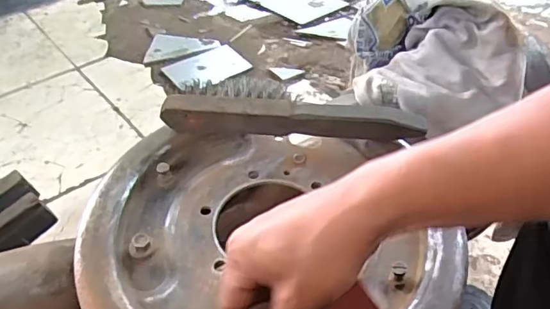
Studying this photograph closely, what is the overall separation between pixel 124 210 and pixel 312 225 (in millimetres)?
199

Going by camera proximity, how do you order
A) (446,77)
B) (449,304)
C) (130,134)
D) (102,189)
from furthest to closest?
1. (130,134)
2. (446,77)
3. (102,189)
4. (449,304)

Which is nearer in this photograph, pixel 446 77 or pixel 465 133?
pixel 465 133

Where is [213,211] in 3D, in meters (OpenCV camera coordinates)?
(-0.051, 0.048, 0.429)

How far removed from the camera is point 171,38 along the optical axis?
1270 millimetres

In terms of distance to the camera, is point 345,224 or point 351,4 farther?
point 351,4

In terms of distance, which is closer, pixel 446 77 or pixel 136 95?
pixel 446 77

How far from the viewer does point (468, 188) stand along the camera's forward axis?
0.935ft

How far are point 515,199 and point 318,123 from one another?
205 mm

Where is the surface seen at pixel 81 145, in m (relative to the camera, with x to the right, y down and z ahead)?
(-0.379, -0.017, 1.001)

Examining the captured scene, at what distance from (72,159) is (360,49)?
2.033 feet

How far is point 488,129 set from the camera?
11.02 inches

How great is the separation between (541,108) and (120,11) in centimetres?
129.0

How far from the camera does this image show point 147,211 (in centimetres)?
43.4

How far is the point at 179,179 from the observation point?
45.4 centimetres

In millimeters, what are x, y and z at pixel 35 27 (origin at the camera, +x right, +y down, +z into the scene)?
(-601, -319, 1282)

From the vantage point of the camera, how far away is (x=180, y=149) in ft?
1.555

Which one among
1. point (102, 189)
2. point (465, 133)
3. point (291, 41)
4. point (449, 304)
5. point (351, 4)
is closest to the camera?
point (465, 133)

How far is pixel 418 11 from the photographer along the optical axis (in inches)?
21.94

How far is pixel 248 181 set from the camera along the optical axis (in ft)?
1.482

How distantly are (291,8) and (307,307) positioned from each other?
1.223 meters

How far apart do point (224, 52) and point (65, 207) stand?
21.13 inches

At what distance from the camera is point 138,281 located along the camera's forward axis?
0.382 m
